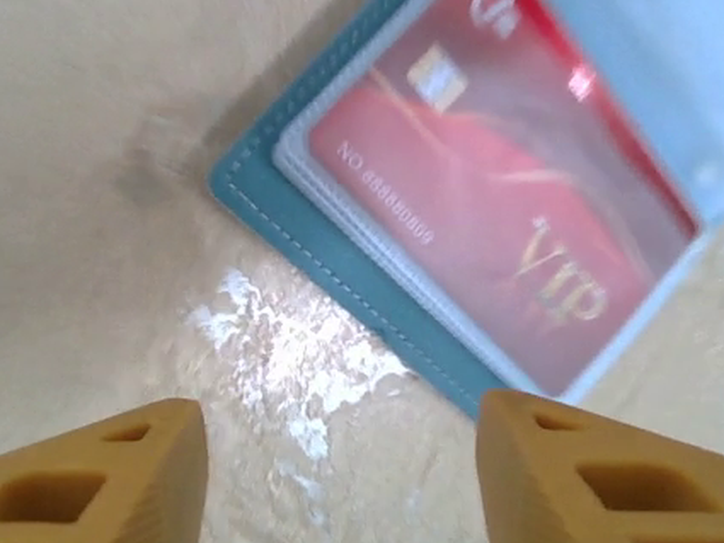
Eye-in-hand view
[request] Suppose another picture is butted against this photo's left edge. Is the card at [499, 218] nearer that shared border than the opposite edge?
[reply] no
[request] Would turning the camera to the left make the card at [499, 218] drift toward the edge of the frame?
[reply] yes
